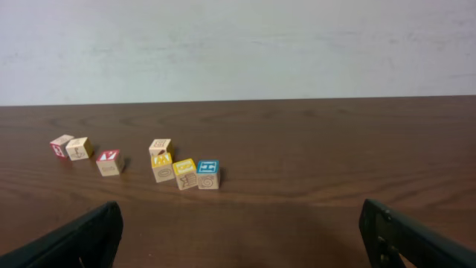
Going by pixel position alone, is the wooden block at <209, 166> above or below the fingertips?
The wooden block at <209, 166> appears above the fingertips in the 2D image.
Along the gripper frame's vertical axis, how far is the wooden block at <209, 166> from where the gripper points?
It's 11.4 cm down in the gripper's frame.
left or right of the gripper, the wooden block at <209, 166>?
Hmm, left.
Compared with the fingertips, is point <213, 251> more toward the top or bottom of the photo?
Point <213, 251> is nearer the bottom of the photo than the fingertips.
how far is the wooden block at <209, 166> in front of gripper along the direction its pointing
22.0 cm.
